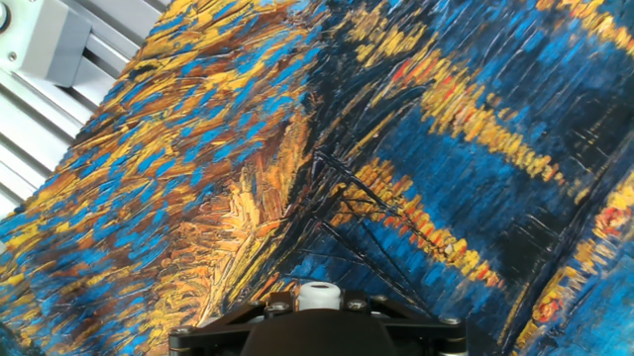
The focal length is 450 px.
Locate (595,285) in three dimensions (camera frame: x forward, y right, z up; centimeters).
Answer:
(41.5, 25.3, -11.5)

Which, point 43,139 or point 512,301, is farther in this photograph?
point 43,139

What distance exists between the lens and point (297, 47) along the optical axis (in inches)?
17.62

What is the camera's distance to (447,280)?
0.42 meters

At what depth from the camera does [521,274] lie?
419 millimetres

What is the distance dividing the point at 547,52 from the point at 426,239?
8.31 inches

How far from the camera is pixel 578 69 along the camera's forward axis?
0.43m

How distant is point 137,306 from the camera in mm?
436

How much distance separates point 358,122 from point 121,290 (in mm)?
286

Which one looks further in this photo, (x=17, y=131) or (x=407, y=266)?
(x=17, y=131)

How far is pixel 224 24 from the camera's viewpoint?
453 millimetres

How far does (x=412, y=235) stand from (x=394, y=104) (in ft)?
0.42

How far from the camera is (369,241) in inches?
16.95

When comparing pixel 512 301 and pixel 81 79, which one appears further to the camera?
pixel 81 79

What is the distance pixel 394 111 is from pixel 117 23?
0.29 metres

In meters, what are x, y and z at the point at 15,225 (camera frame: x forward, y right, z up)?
(0.447, -0.308, -0.064)

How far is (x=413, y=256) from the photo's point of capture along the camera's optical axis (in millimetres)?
427

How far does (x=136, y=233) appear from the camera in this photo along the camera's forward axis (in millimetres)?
442

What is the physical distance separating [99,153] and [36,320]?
0.583 ft

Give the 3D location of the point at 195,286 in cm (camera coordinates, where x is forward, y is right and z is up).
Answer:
(43.5, -12.4, -12.0)

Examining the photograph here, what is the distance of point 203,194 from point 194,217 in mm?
24
